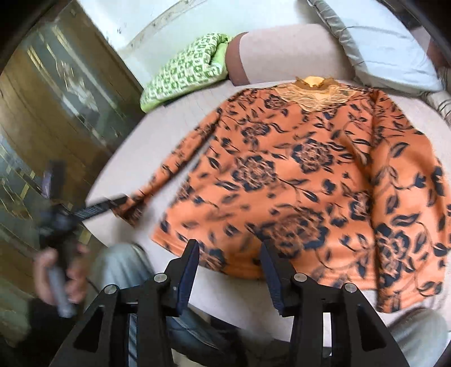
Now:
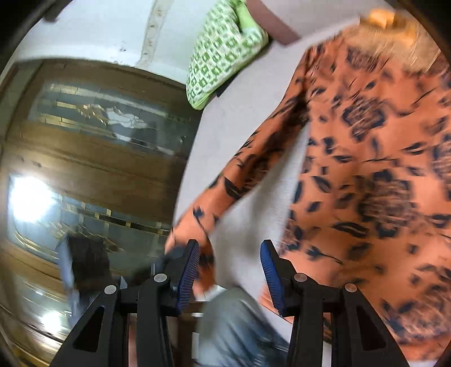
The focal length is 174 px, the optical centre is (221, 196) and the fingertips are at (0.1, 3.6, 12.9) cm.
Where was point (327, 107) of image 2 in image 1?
[234, 122]
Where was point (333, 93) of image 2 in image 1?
[242, 117]
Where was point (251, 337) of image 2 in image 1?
[137, 278]
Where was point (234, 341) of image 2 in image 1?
[122, 278]
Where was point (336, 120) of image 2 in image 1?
[236, 131]
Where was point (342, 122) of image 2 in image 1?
[240, 133]
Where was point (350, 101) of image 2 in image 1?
[252, 124]
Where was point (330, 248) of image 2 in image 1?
[210, 197]
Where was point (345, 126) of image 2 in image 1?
[241, 135]
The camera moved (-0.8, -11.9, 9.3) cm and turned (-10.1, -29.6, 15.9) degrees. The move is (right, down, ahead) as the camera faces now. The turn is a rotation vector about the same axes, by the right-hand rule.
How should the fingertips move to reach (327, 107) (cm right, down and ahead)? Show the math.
Same point in image 1: (234, 122)
Lens distortion: too large to triangulate
Estimated depth ≈ 18.2 cm
Right of the camera ≈ 14.4 cm
Down from the camera ≈ -12.1 cm
Offset = (right, down, depth) - fingertips = (14.4, -12.1, 18.2) - (0.1, 3.6, 12.9) = (14.3, -15.7, 5.3) cm
Is that point where the fingertips would close? no
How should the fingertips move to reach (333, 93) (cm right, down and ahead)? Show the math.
Same point in image 1: (242, 117)
Lens distortion: too large to triangulate
Estimated depth ≈ 17.3 cm
Right of the camera ≈ 15.5 cm
Down from the camera ≈ -14.2 cm
Offset = (right, down, depth) - fingertips = (15.5, -14.2, 17.3) - (0.1, 3.6, 12.9) = (15.4, -17.8, 4.4) cm
Is that point where the fingertips would close? no
